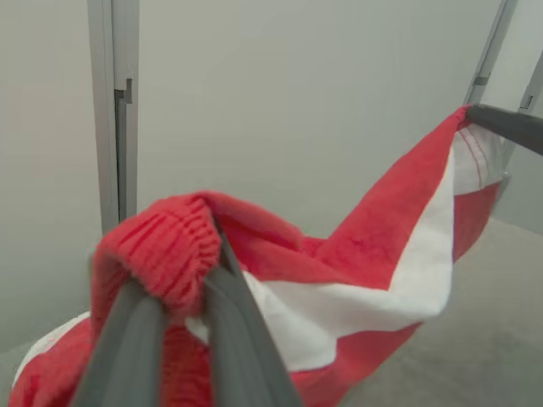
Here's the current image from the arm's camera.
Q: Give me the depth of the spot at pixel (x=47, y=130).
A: 0.389 meters
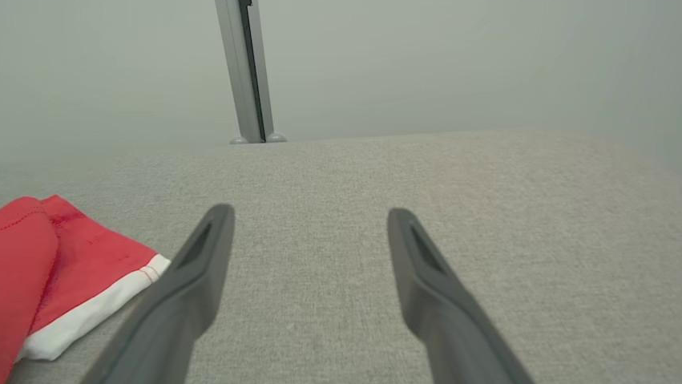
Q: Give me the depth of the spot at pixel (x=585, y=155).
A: 0.372 meters
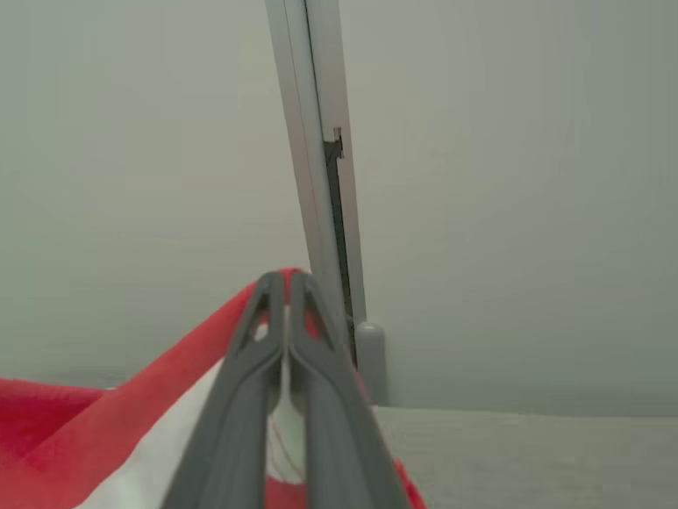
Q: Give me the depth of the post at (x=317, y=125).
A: 0.462 meters
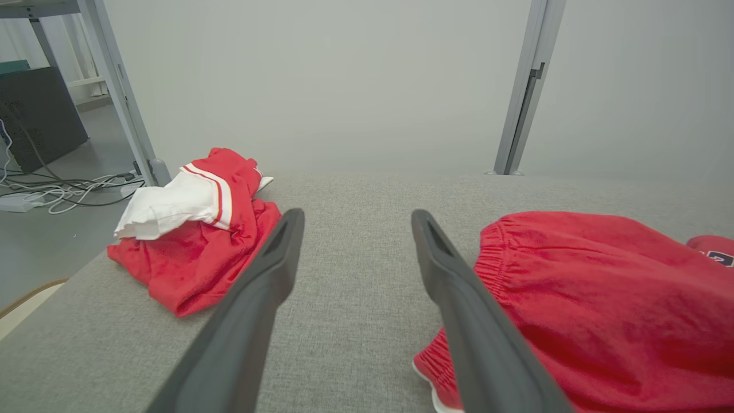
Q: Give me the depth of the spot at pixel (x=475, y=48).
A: 0.586 meters
